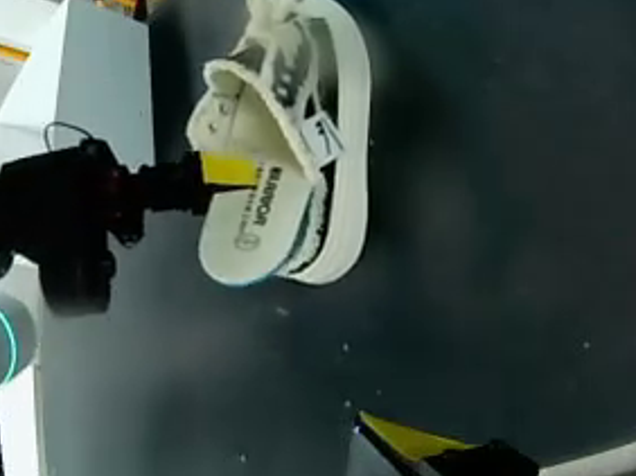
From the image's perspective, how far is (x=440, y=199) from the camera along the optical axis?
1.067ft

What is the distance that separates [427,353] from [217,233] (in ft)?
0.541

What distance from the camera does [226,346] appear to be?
17.01 inches

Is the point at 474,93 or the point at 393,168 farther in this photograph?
the point at 393,168

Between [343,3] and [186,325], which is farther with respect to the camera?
[186,325]

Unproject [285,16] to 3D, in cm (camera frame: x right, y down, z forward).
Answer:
(-1.8, -18.0, 36.1)

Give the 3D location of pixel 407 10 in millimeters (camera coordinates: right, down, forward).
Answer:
(85, -186, 364)

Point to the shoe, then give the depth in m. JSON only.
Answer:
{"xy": [287, 161], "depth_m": 0.327}

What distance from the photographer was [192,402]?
0.447m

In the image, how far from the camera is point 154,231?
546mm

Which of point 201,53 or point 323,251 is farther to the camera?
point 201,53

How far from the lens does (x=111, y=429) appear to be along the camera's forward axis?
53.7 cm

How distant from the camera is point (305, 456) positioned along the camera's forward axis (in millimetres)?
352

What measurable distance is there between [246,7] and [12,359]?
1.480 feet

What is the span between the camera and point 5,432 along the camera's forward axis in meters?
1.171

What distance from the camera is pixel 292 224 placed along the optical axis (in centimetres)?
31.4

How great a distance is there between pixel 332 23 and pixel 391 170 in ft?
0.414

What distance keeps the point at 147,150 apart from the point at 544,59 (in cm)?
47.2
